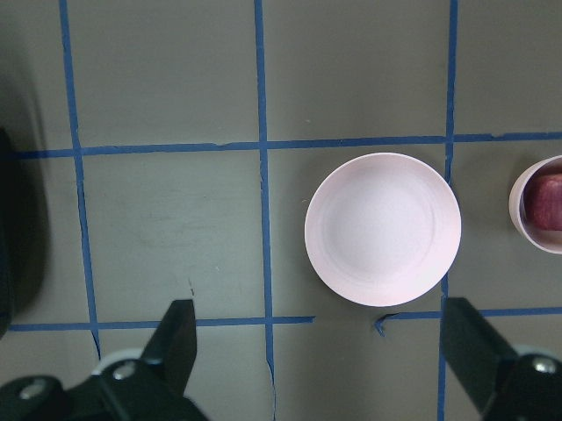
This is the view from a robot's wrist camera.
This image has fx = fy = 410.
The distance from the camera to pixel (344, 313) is 21.8 in.
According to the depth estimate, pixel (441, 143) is 20.6 in from the camera.
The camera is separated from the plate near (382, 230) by 21.0 in.
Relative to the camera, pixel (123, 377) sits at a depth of 3.8 in.
